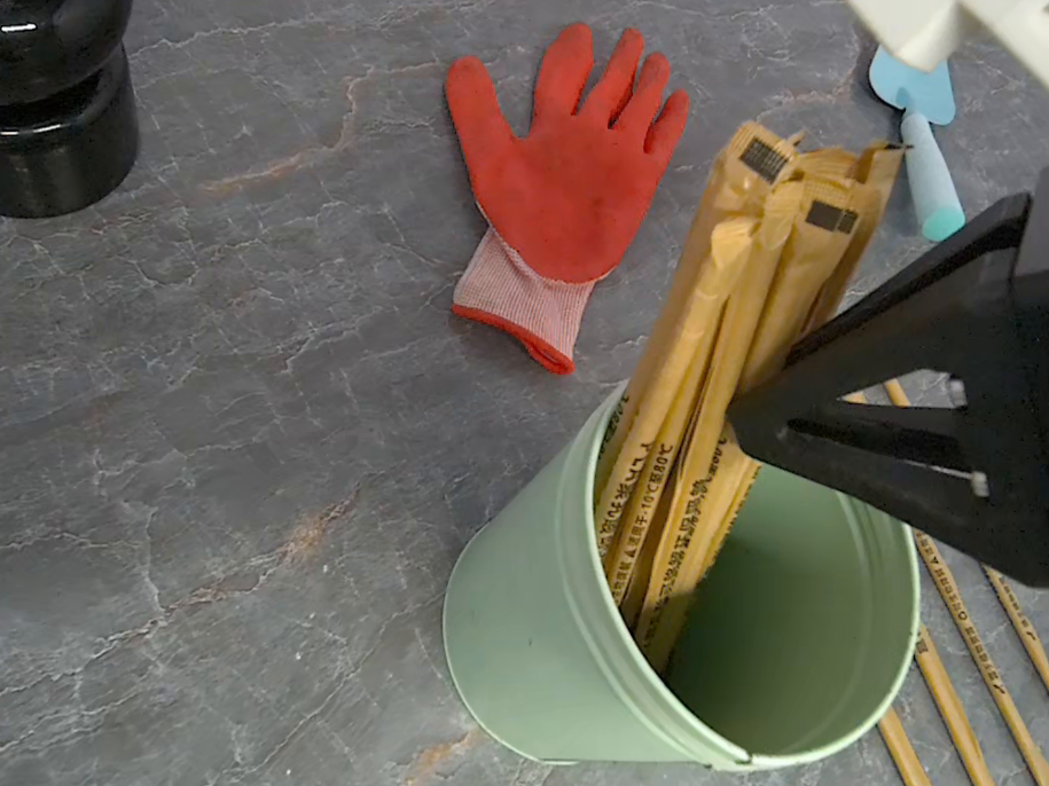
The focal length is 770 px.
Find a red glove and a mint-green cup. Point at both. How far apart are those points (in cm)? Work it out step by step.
Red glove: pixel (561, 186), depth ≈ 42.7 cm
Mint-green cup: pixel (530, 635), depth ≈ 22.9 cm
Gap across the image ≈ 17.9 cm
Depth gap = 42.7 - 22.9 = 19.8 cm
Straight-line distance = √(gap across the image² + depth gap²) = √(17.9² + 19.8²) = 26.7 cm
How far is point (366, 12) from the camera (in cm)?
44.5
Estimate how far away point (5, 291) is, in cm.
32.9
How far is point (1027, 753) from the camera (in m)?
0.389
